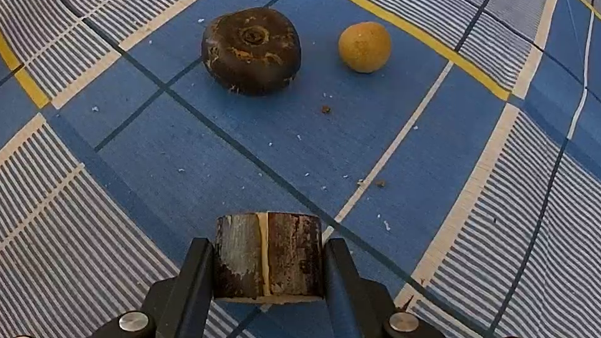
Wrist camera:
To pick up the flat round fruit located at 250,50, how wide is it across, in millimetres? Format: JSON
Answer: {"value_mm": 43}
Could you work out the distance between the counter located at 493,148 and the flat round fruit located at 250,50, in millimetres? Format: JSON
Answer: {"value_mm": 119}
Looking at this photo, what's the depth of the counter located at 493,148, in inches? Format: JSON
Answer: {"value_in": 6.2}
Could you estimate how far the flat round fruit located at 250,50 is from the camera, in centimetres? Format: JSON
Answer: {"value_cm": 15.3}
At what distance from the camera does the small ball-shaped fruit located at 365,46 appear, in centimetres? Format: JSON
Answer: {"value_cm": 16.5}
